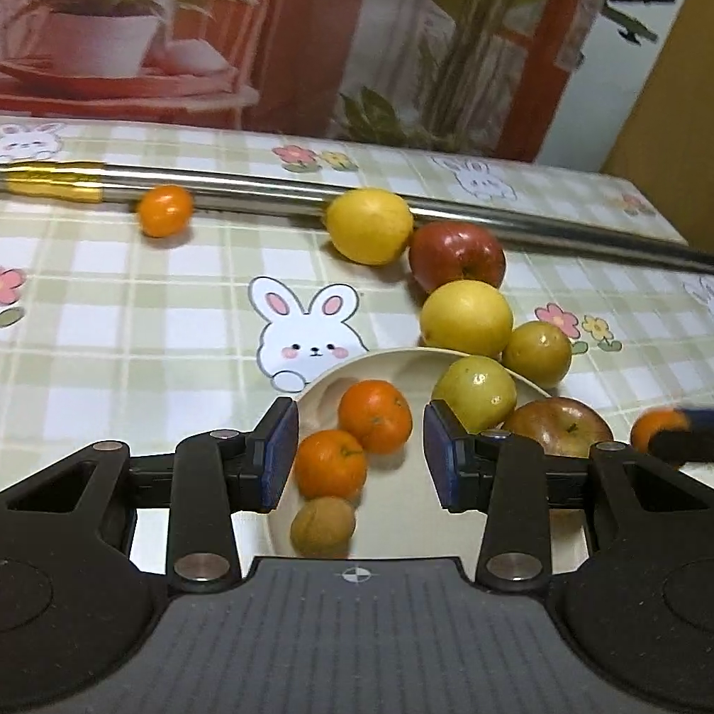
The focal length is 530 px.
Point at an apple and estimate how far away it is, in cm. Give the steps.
Position in the image: (447, 249)
Endpoints: (408, 258), (503, 251)
Apparent size = √((503 - 408)² + (258 - 251)²) = 95 px
Physical size ≈ 6.6 cm
Depth = focal length × physical size / apparent size = 530 × 6.6 / 95 = 36.8 cm
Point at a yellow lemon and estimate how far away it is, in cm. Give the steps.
Position in the image: (369, 224)
Endpoints: (325, 226), (413, 226)
Apparent size = 413 - 325 = 88 px
Physical size ≈ 6.0 cm
Depth = focal length × physical size / apparent size = 530 × 6.0 / 88 = 36.1 cm
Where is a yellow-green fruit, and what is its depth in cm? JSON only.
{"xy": [538, 352], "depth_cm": 31.1}
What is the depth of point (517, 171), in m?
0.60
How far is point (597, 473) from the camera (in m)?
0.09
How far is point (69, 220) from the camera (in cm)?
33.6
